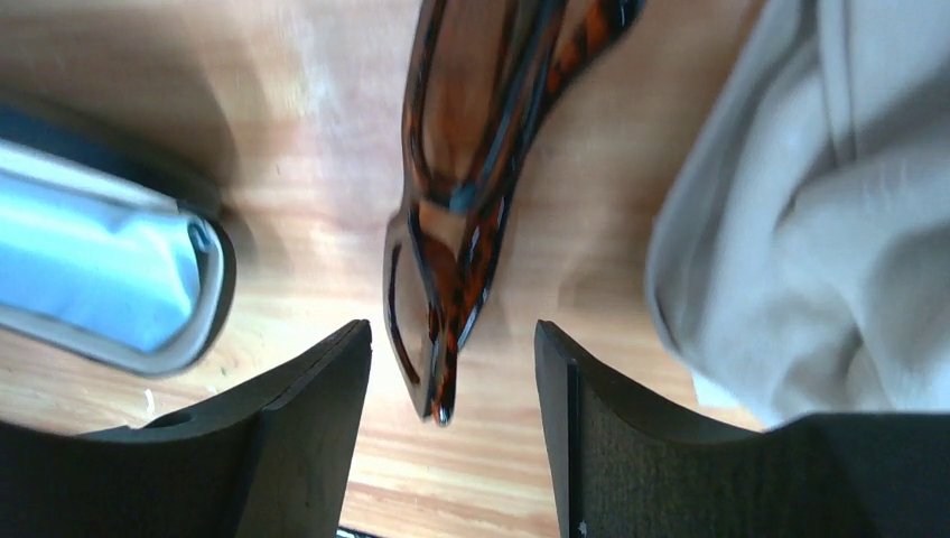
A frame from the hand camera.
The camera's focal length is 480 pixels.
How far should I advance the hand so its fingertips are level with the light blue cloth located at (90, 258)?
3.6 cm
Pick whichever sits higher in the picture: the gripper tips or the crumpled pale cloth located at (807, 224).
the crumpled pale cloth located at (807, 224)
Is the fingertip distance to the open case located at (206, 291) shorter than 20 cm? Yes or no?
yes
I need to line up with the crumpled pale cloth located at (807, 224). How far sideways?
right by 7.6 cm
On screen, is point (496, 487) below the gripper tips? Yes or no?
yes
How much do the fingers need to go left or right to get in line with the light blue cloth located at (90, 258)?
left by 13.7 cm
